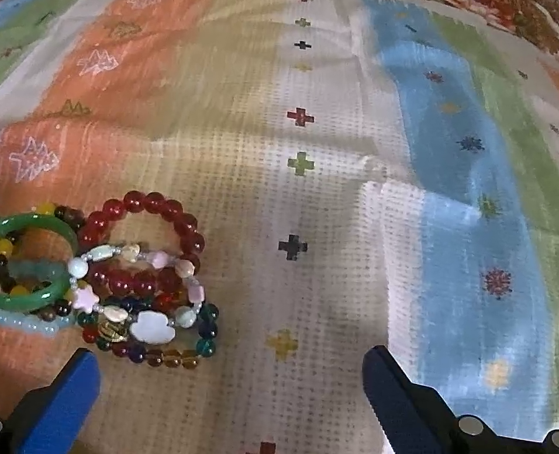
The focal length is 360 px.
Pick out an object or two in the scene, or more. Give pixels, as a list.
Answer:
- pale blue bead bracelet [28, 325]
- green bangle [22, 224]
- red bead bracelet [151, 202]

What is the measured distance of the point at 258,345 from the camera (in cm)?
17.1

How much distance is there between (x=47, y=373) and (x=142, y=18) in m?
0.364

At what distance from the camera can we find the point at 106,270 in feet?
0.557

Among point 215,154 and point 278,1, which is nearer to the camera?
point 215,154

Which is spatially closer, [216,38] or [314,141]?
[314,141]

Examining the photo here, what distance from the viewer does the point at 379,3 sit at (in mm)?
426

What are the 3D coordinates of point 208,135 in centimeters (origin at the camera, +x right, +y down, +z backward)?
(-4.6, -6.2, -23.3)

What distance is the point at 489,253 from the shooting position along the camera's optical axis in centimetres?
21.5

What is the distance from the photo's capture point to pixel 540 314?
7.81 inches

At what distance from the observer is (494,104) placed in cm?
32.8

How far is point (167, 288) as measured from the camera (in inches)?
7.04

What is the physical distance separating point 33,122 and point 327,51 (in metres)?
0.270

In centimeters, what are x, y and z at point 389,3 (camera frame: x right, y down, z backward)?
(16.8, -32.5, -43.3)

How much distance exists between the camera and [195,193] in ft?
0.708

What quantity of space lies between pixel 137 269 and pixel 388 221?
0.149 metres

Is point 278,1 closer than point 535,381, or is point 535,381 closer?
point 535,381

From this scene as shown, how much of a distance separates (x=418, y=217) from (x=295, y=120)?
4.39 inches
